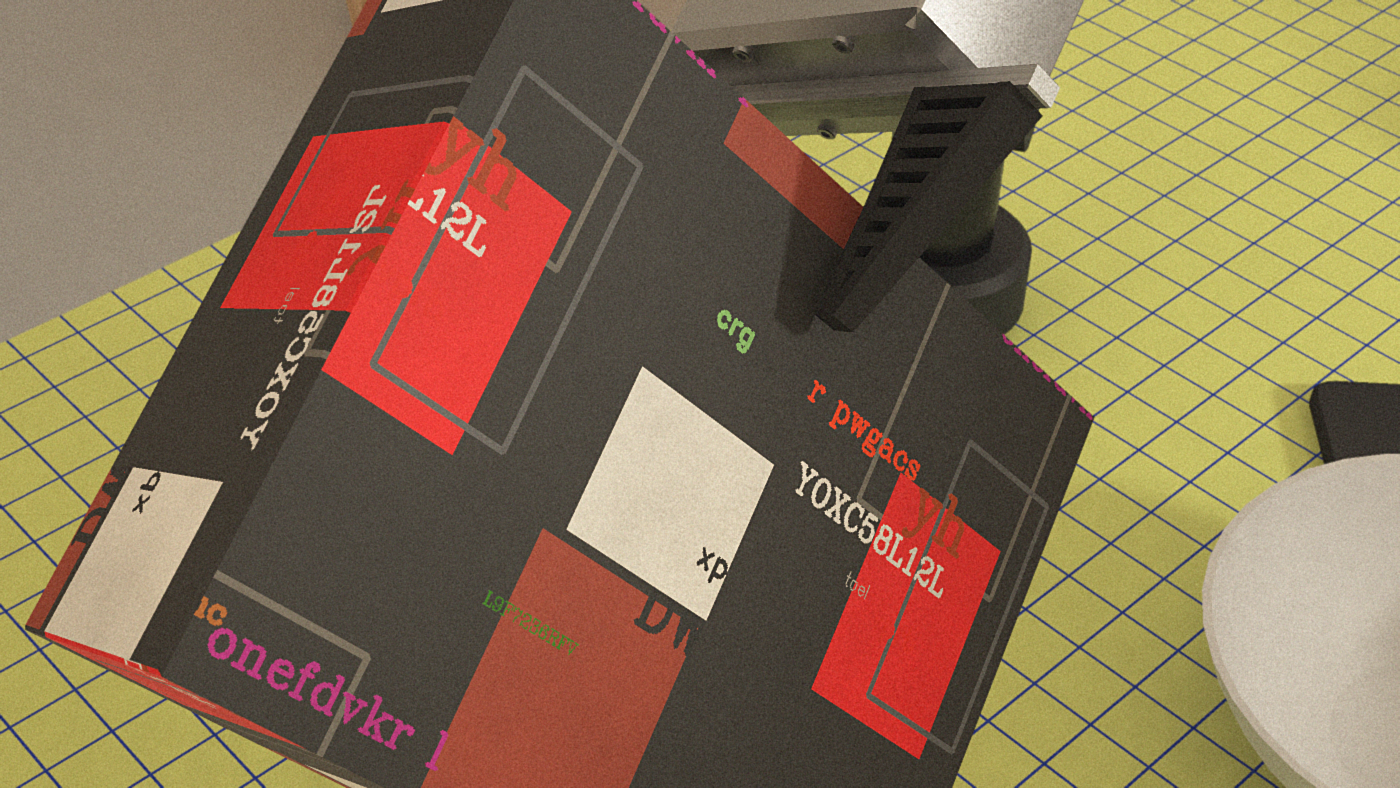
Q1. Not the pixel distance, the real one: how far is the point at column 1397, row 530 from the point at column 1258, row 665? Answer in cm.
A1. 7.8 centimetres.

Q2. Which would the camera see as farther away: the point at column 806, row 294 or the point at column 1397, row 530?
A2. The point at column 1397, row 530.

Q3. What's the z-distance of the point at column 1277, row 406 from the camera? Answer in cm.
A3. 78.2 centimetres.

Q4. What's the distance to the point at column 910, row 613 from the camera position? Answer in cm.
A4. 44.4 centimetres.

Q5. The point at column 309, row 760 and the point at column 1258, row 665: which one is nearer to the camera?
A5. The point at column 309, row 760.

